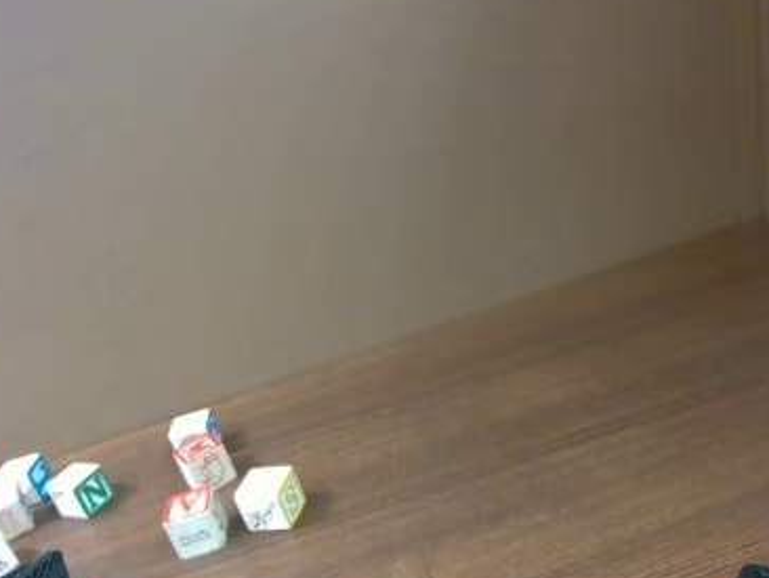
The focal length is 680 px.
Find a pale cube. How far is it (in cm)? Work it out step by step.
Pixel: (267, 497)
Edge pixels: (236, 501), (302, 495)
Size in pixels = √((302 - 236)² + (501 - 495)²) = 66 px
Real size ≈ 4.2 cm
Distance = focal length · real size / size in pixels = 680 · 4.2 / 66 = 43.3 cm
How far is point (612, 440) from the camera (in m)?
0.428
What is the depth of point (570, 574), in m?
0.341
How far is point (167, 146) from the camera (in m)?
0.546
